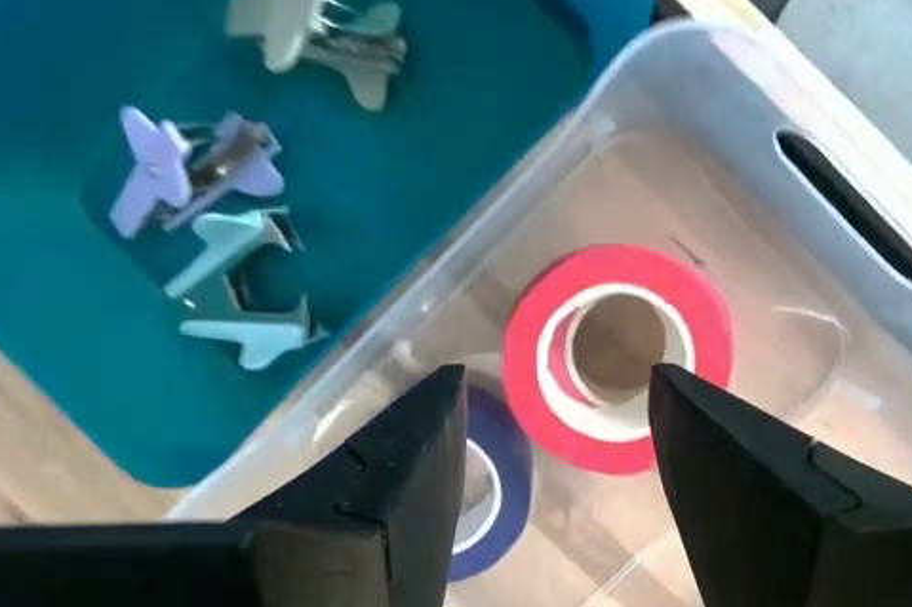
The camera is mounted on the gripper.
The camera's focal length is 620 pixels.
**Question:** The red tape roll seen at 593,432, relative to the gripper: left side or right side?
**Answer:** right

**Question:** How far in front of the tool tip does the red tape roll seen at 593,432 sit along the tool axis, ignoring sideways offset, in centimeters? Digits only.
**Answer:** 5.0

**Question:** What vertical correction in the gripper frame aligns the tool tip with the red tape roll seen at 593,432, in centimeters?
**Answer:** 4.5 down

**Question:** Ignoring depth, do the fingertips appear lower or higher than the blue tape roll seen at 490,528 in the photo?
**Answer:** higher

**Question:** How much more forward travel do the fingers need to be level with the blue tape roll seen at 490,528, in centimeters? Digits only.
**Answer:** 6.0

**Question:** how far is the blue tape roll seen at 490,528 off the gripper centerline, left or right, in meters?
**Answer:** 0.017 left

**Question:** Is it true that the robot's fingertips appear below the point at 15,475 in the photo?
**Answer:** no

